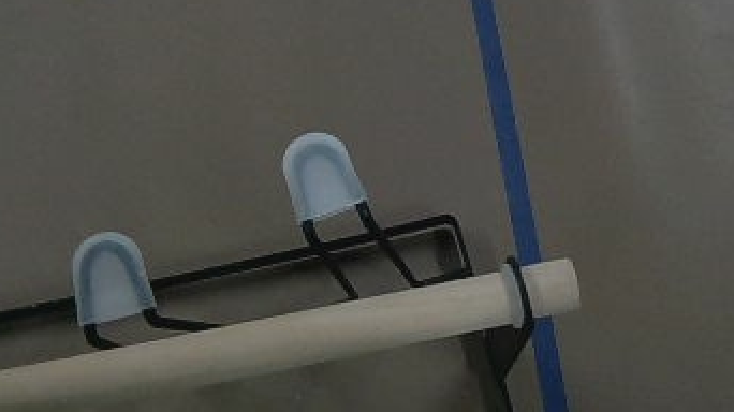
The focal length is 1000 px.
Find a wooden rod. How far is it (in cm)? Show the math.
Position in the image: (462, 305)
Edge pixels: (121, 348), (131, 398)
Span in the image = √((131 - 121)² + (398 - 348)²) = 51 px
Real span ≈ 1.3 cm
Depth = focal length · real span / span in the image = 1000 · 1.3 / 51 = 25.5 cm
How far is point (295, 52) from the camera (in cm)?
47.0
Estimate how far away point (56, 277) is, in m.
0.437
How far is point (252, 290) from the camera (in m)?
0.435
